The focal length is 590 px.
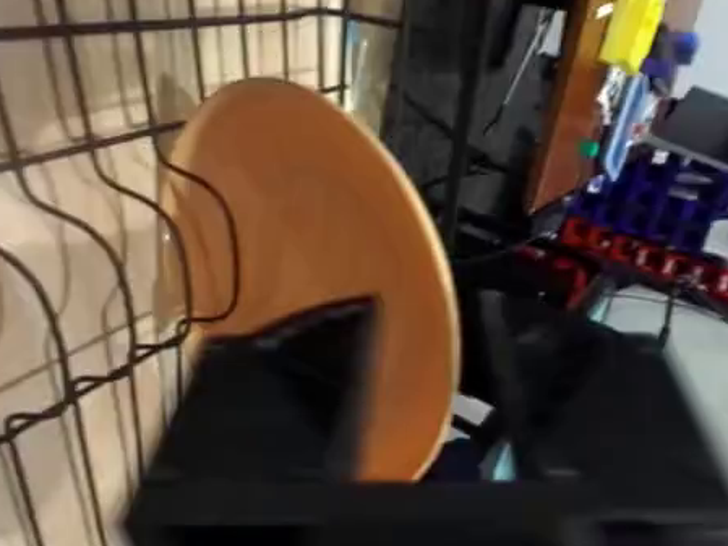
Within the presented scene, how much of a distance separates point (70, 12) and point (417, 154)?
225.6 centimetres

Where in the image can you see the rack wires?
(47,242)

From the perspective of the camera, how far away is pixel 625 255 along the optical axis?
154.65 inches

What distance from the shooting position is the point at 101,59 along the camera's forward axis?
24.8 cm

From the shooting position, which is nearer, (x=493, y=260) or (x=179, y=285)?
(x=179, y=285)

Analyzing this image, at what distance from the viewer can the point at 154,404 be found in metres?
0.344

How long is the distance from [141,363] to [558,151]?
3.637 ft

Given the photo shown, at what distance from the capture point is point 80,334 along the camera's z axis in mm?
288

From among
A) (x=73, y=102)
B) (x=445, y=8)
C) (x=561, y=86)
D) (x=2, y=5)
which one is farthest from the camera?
(x=445, y=8)

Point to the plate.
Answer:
(307, 256)

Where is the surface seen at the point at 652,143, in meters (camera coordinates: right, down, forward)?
(1.095, -0.493, 2.146)

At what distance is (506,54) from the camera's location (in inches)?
104.36

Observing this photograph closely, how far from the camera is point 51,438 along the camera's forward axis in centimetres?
29.5

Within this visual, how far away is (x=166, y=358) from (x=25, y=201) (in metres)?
0.123

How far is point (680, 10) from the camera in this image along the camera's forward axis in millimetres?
1798

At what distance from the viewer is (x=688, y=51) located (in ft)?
6.713

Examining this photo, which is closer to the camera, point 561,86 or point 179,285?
point 179,285

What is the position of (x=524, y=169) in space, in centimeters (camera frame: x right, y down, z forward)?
(94.5, -61.1, 340.3)

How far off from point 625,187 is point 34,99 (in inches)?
157.06
